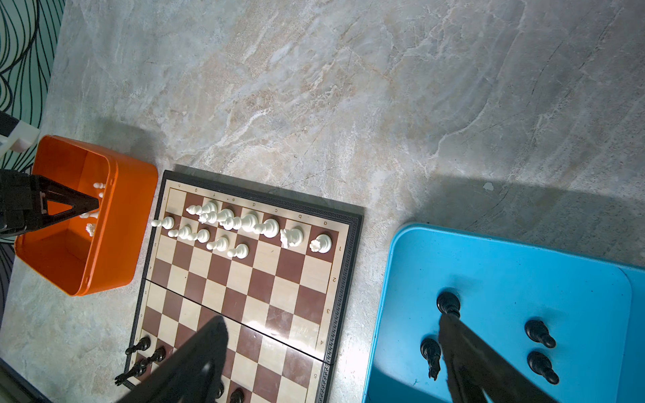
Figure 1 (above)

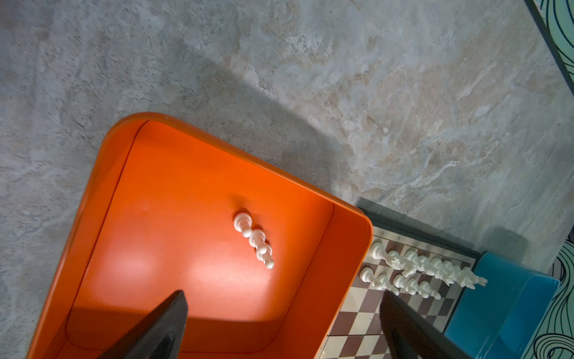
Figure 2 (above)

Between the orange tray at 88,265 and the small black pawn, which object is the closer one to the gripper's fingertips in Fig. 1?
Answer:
the small black pawn
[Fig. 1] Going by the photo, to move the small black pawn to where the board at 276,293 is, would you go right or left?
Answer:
left
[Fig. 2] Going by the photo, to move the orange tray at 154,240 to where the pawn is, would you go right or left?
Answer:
right
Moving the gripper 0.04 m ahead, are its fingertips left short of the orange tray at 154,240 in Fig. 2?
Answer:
yep
